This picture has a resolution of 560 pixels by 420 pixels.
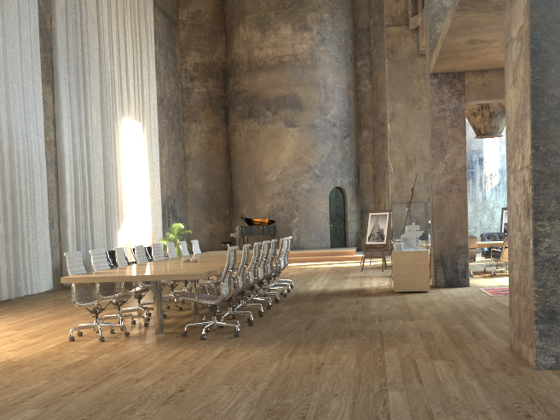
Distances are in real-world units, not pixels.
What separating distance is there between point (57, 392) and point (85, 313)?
577 centimetres

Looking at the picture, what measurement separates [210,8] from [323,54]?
4861 mm

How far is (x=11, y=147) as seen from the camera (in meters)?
14.1

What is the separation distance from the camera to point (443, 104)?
45.0ft

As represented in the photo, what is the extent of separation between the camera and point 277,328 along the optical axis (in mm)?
8956

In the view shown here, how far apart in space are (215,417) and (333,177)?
76.7 ft

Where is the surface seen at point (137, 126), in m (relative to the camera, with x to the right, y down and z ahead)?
(-4.17, -2.43, 22.06)

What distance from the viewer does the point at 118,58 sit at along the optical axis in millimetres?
20821

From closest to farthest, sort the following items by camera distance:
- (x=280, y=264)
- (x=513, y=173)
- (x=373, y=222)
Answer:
(x=513, y=173), (x=280, y=264), (x=373, y=222)

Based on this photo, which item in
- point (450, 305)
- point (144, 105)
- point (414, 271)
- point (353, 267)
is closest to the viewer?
point (450, 305)

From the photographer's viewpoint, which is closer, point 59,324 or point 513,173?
point 513,173

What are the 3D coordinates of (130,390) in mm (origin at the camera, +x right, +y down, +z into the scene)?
(-1157, 1400, 5682)

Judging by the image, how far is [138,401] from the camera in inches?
209

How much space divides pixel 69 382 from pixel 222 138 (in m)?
23.7

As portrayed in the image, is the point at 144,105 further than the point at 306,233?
No

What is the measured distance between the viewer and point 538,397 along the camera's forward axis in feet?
16.6

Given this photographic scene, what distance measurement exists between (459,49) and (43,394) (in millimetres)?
8721

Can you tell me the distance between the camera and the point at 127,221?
68.0ft

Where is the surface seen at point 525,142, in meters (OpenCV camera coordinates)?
(2.00, -0.54, 6.27)

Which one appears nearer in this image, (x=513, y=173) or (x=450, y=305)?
(x=513, y=173)

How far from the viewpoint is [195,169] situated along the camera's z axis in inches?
1119

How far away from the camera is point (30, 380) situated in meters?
6.21

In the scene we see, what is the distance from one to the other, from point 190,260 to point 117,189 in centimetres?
996
